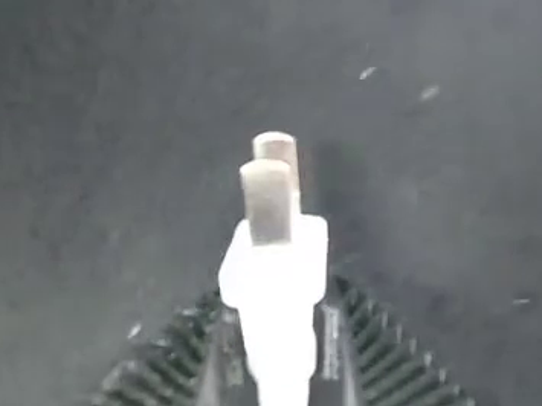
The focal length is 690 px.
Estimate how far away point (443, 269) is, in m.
0.134
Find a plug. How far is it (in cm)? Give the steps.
Pixel: (277, 324)
Edge pixels: (220, 289), (318, 302)
Apparent size = √((318 - 220)² + (302 - 289)²) = 99 px
Actual size ≈ 1.7 cm
Distance from the camera = focal length · actual size / apparent size = 690 · 1.7 / 99 = 11.8 cm
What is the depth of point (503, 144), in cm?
12.8
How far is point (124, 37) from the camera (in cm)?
11.4
